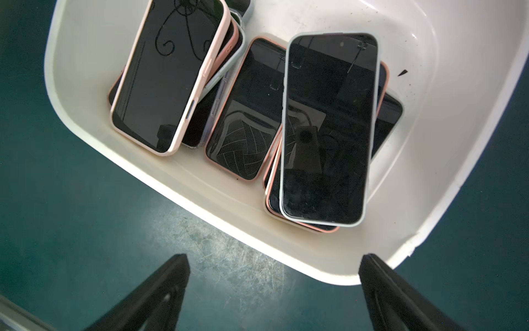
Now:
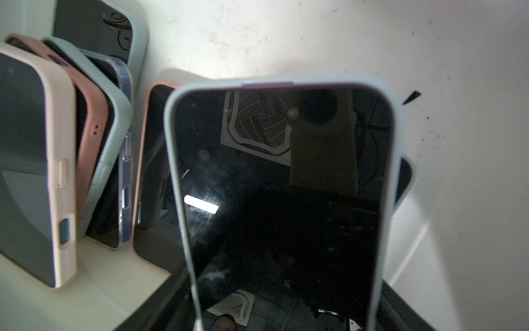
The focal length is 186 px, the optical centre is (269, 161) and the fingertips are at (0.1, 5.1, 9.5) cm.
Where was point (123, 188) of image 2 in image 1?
[216, 100]
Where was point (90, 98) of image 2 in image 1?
[236, 28]
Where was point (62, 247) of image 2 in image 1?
[185, 120]
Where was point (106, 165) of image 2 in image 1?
[219, 77]
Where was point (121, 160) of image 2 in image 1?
[223, 79]
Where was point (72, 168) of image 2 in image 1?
[211, 67]
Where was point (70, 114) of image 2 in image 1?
[225, 33]
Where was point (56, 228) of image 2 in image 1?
[189, 104]
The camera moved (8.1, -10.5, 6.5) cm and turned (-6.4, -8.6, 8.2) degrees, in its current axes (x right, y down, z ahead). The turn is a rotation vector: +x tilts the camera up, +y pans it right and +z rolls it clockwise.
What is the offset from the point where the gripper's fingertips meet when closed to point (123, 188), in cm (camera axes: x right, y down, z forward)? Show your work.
Match in image 1: (216, 100)
Lens distortion: small
With the camera's turn undone = (216, 100) rotated by (6.4, 8.6, -8.2) degrees = (234, 85)
Parallax in x = 234 - 123 = 111 px
Pixels from centre = 234 - 269 = -35 px
Depth = (focal length × move right - pixels from centre × move ahead) / parallax = (186 × 8.1 - (-35) × 6.5) / 111 = (1506.6 - (-227.5)) / 111 = 1734.1 / 111 = 15.6 cm
Right of the camera ≈ -12.3 cm
Down from the camera ≈ 2.1 cm
Offset = (right, down, depth) - fingertips = (-12.3, 2.1, 15.6) - (0.1, 5.1, 9.5) = (-12.4, -3.0, 6.1) cm
Between the fingers? no
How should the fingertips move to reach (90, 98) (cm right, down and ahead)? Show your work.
Match in image 1: (236, 28)
Lens distortion: small
With the camera's turn undone = (236, 28) rotated by (6.4, 8.6, -8.2) degrees = (241, 2)
Parallax in x = 241 - 90 = 151 px
Pixels from centre = 241 - 269 = -28 px
Depth = (focal length × move right - pixels from centre × move ahead) / parallax = (186 × 8.1 - (-28) × 6.5) / 151 = (1506.6 - (-182)) / 151 = 1688.6 / 151 = 11.2 cm
Right of the camera ≈ -10.8 cm
Down from the camera ≈ -3.6 cm
Offset = (right, down, depth) - fingertips = (-10.8, -3.6, 11.2) - (0.1, 5.1, 9.5) = (-10.9, -8.7, 1.7) cm
Between the fingers? no
